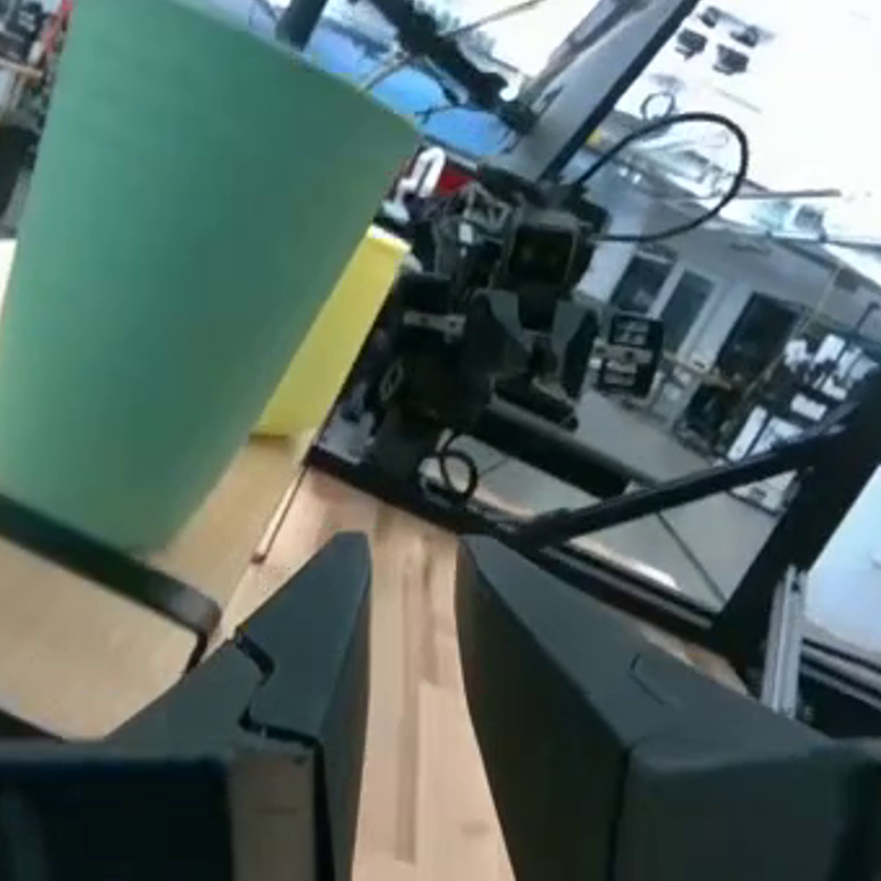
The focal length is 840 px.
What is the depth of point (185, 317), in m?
0.192
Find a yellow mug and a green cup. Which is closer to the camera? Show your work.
Yellow mug: at (338, 338), depth ≈ 32.8 cm
Green cup: at (193, 286), depth ≈ 18.7 cm
Comparison: 18.7 < 32.8
Closer to the camera: green cup
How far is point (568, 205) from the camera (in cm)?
59.9
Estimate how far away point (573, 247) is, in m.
0.581
